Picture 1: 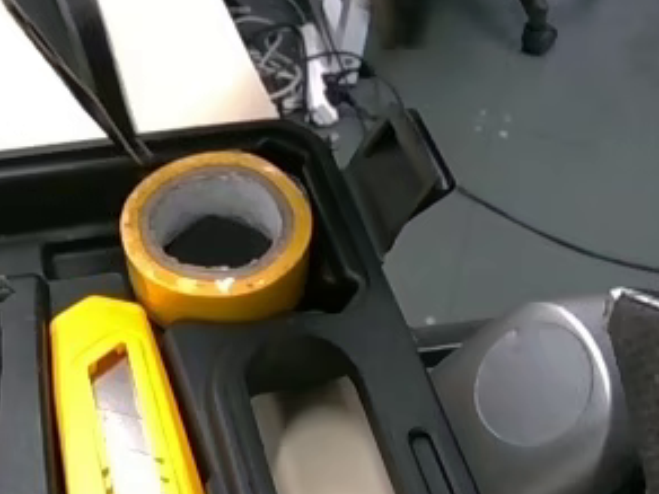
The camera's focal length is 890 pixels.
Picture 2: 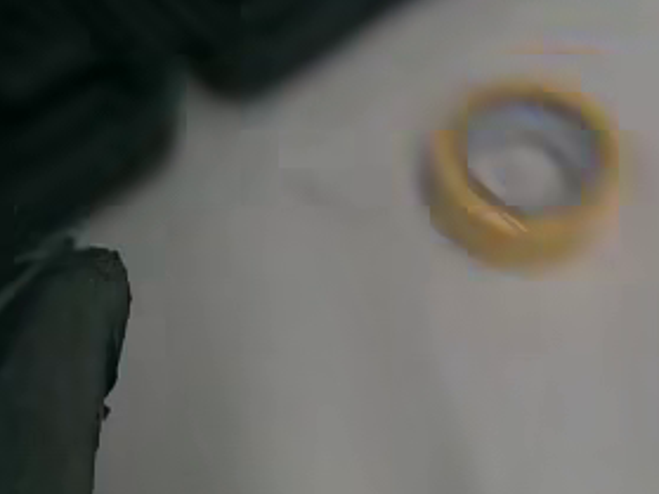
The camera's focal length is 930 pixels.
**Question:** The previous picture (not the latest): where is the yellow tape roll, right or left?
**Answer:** left

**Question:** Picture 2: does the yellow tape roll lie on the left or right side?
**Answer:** right

